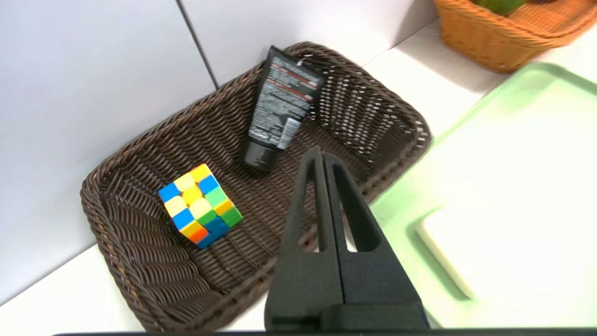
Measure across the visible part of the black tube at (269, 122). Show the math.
Real span ≈ 13.0 cm
Edges: (250, 165), (299, 60)
Apparent span = √((299 - 250)² + (165 - 60)²) = 116 px
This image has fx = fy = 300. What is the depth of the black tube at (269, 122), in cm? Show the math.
Distance = focal length × real span / apparent span = 300 × 13.0 / 116 = 33.6 cm
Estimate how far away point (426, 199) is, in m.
0.344
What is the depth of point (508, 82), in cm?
40.7
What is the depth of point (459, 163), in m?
0.363
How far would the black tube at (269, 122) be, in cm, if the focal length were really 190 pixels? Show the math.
Distance = focal length × real span / apparent span = 190 × 13.0 / 116 = 21.3 cm
